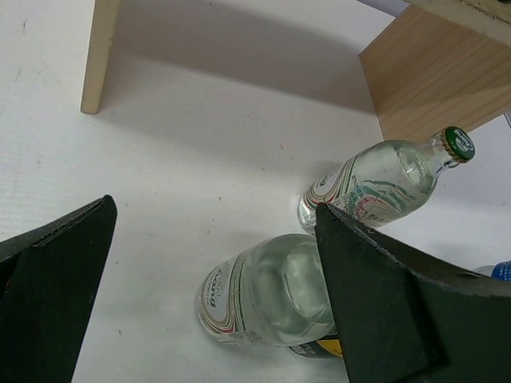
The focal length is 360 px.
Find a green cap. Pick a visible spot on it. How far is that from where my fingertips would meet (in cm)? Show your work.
Where the fingertips would meet: pixel (213, 208), depth ≈ 14.9 cm
Green cap: pixel (458, 143), depth ≈ 24.5 cm
Forward = object depth − fingertip depth = 24.5 − 14.9 = 9.6 cm
Right of the fingertips ≈ 16.5 cm
Down from the fingertips ≈ -3.4 cm
Total distance = √(forward² + right² + down²) = √(9.6² + 16.5² + (-3.4)²) = 19.4 cm
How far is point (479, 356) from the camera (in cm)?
5.7
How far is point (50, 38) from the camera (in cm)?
34.2
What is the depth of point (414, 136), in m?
0.447
